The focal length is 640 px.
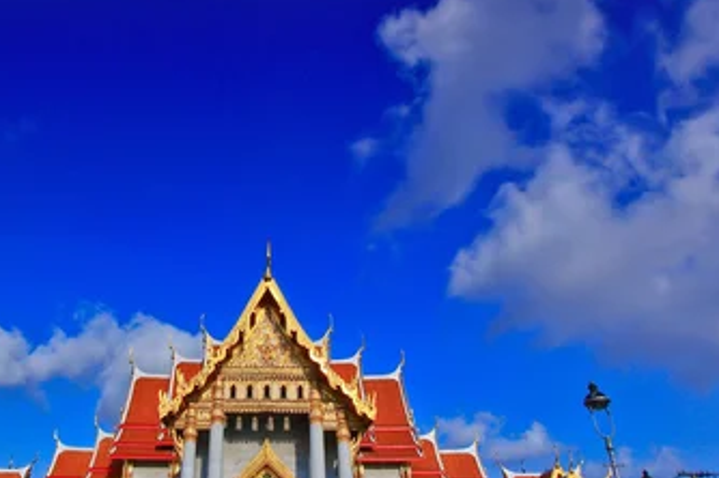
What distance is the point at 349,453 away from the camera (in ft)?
81.8

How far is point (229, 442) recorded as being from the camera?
87.5ft

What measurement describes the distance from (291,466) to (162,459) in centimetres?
590

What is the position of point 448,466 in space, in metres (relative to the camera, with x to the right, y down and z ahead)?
(4.48, 12.12, 33.62)

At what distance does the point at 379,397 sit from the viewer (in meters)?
33.0

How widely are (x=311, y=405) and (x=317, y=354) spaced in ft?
6.90

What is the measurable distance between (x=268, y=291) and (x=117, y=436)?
1044cm

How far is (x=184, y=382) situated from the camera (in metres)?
27.8

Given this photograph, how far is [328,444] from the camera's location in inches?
1060

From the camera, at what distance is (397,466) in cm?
2865

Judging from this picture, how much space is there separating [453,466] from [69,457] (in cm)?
1986

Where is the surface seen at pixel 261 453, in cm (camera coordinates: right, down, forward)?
(-422, 922, 2606)

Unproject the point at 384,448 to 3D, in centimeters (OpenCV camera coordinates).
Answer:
(98, 965, 2859)

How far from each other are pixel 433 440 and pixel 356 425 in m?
7.87

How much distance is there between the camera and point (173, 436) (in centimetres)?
2645

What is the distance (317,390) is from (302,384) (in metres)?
0.68

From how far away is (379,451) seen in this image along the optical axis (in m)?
28.5

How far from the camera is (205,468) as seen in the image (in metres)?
26.0
